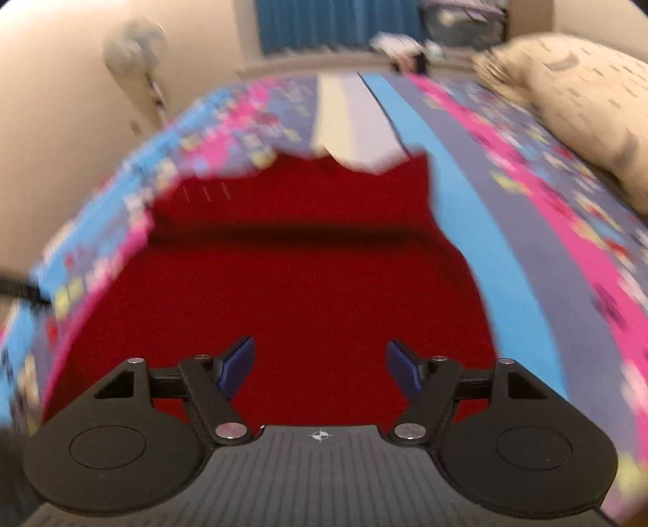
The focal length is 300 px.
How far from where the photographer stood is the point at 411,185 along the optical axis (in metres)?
0.41

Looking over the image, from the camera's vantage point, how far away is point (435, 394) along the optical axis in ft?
0.23

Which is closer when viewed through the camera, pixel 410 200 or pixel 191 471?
pixel 191 471

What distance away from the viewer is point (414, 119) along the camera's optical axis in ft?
2.49

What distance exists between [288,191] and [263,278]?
0.537 ft

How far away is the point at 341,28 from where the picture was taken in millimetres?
1871

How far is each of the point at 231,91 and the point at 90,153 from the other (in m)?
0.91

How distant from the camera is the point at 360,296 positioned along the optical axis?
0.32 meters

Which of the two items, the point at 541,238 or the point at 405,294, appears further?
the point at 541,238

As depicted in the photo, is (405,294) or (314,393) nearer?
(314,393)

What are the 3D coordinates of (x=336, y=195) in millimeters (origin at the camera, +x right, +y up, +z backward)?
(21, 103, -408)

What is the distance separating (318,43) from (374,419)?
2654mm

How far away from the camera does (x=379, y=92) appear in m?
0.99

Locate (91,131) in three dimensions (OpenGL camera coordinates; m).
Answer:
(-1.335, 0.812, -1.246)

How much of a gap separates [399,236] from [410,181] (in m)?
0.11

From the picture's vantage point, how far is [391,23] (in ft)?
5.85

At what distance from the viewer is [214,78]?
5.478 ft
